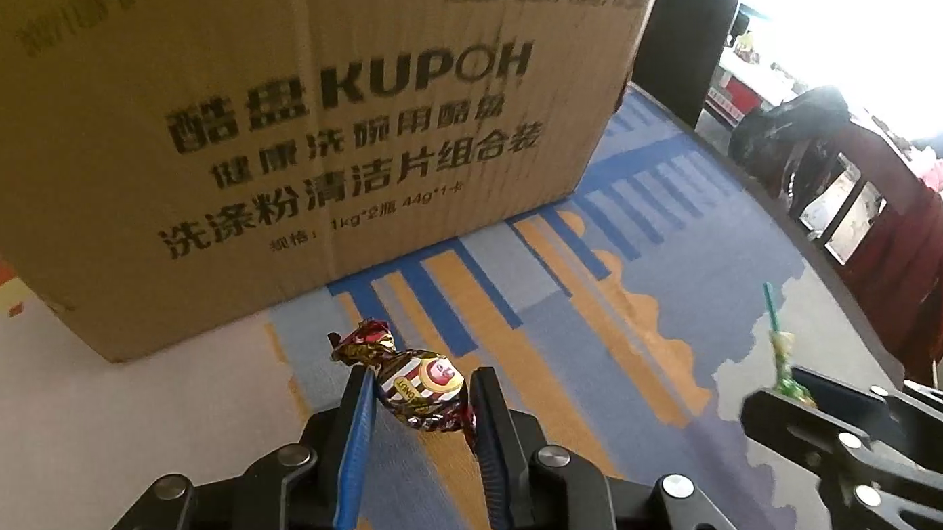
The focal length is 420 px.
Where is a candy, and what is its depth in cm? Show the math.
Position in the image: (418, 386)
Endpoints: (387, 408), (420, 350)
Size in pixels = √((420 − 387)² + (408 − 350)²) = 67 px
Physical size ≈ 2.0 cm
Distance = focal length × physical size ÷ size in pixels = 420 × 2.0 ÷ 67 = 12.5 cm
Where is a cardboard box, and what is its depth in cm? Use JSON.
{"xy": [211, 93], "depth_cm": 7.8}
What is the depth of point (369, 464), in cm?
12.8
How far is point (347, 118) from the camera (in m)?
0.104
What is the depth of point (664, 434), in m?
0.136
